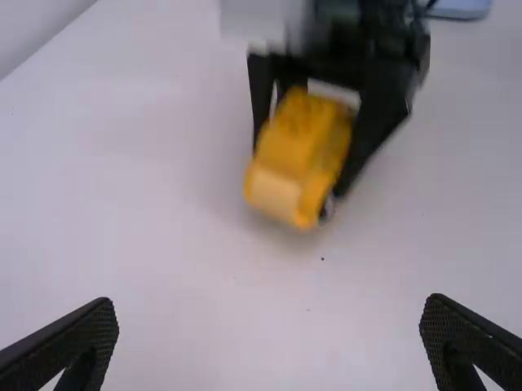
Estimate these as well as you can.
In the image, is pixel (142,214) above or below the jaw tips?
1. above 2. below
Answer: 1. above
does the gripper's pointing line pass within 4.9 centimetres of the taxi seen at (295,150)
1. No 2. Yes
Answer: 2. Yes
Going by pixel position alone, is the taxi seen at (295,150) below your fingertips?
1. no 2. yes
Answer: 1. no
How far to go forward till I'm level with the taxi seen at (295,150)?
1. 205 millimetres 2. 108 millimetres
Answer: 2. 108 millimetres
